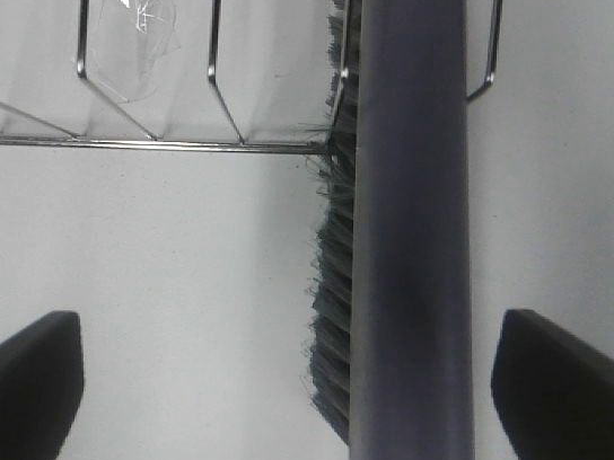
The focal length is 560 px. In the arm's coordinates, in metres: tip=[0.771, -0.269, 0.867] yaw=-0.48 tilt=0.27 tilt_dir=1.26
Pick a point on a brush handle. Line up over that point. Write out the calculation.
Brush handle: pixel (410, 414)
Where the gripper would land: (296, 241)
Error right in the image ≈ 0.031 m
Error up in the image ≈ -0.025 m
Image right, in the arm's axes = (cos(yaw), sin(yaw)) = (cos(-0.48), sin(-0.48)) = (0.887, -0.462)
Image up, in the arm's axes = (-sin(yaw), cos(yaw)) = (0.462, 0.887)
Move = error right * image right + error up * image up = 0.031 * (0.887, -0.462) + (-0.025) * (0.462, 0.887) = (0.016, -0.036) m
Target = tip + move = (0.771, -0.269) + (0.016, -0.036) = (0.787, -0.305) m
Distance to move = sqrt(0.016^2 + (-0.036)^2) = 0.039 m
Lined up to begin with (within 0.02 m)? 0.039 >= 0.02, so no
